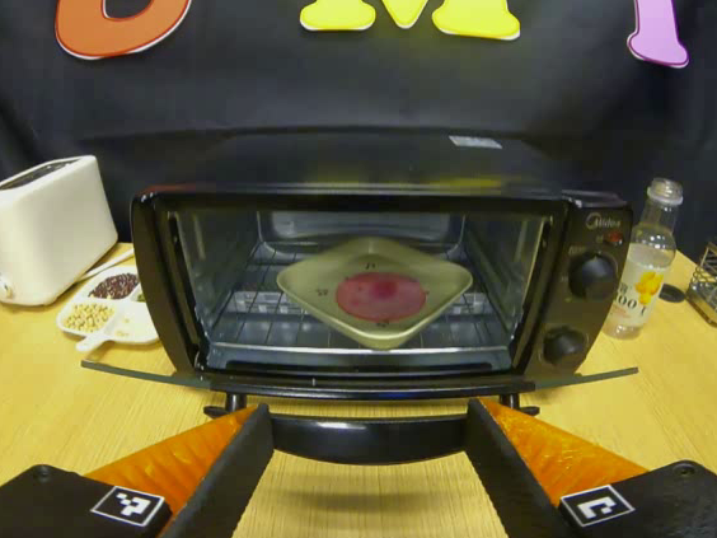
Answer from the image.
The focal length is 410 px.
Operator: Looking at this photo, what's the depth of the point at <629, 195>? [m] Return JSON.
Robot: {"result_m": 0.605}
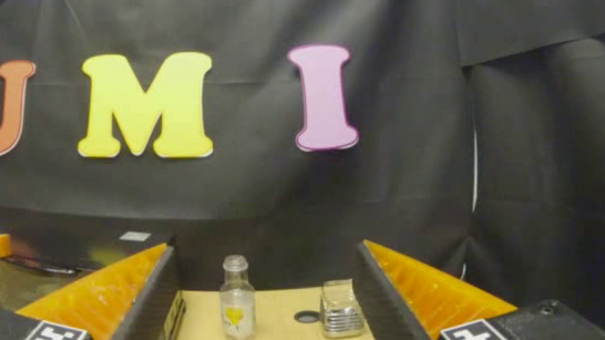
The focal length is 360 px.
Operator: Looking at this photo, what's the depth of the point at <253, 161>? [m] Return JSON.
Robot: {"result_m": 0.881}
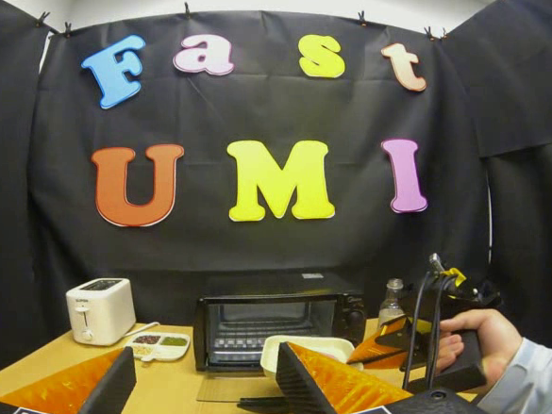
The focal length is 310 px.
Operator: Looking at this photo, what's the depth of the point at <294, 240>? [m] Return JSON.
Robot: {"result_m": 0.930}
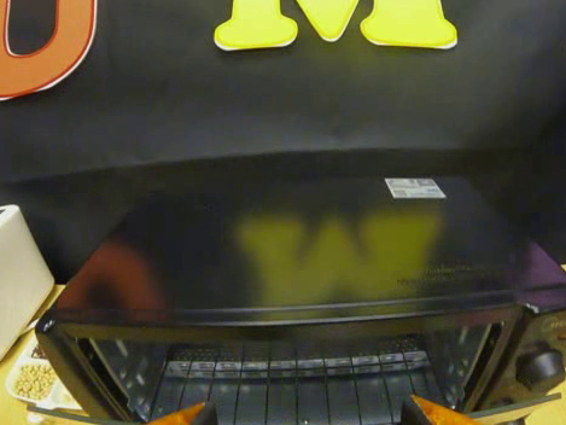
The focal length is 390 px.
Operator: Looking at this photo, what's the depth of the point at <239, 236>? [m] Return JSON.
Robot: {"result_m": 0.250}
